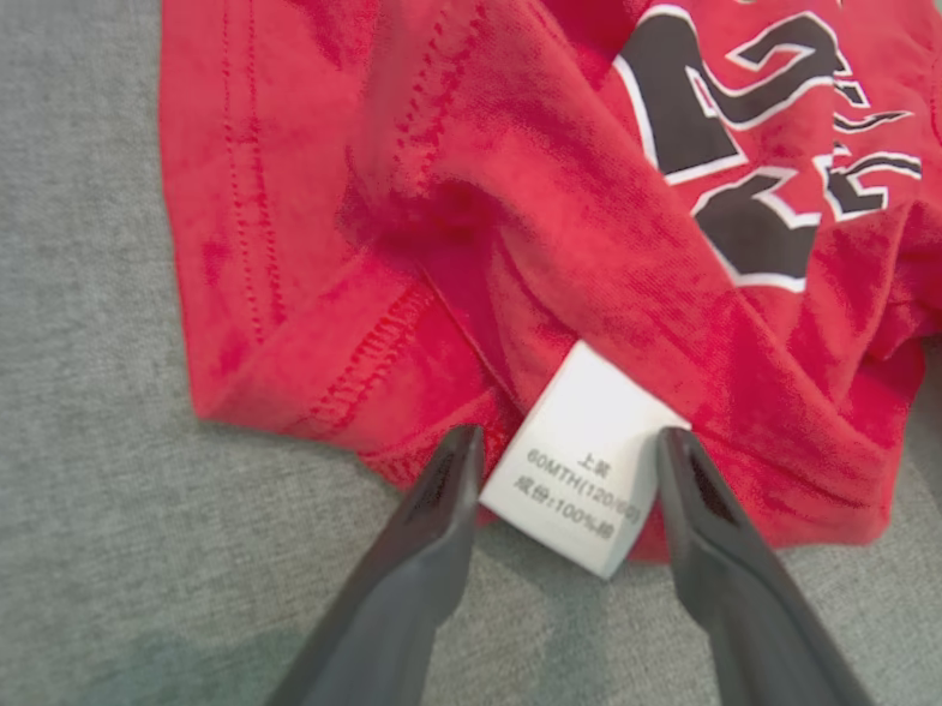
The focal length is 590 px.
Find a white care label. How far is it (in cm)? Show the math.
Position in the image: (575, 461)
Endpoints: (541, 543), (638, 386)
Apparent span = √((638 − 541)² + (543 − 386)²) = 185 px
Actual span ≈ 3.3 cm
Distance = focal length × actual span ÷ apparent span = 590 × 3.3 ÷ 185 = 10.5 cm
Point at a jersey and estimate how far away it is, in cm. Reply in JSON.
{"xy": [557, 217], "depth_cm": 9.9}
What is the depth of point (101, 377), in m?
0.10
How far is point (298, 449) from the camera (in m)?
0.10
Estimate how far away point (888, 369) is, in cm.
16.9
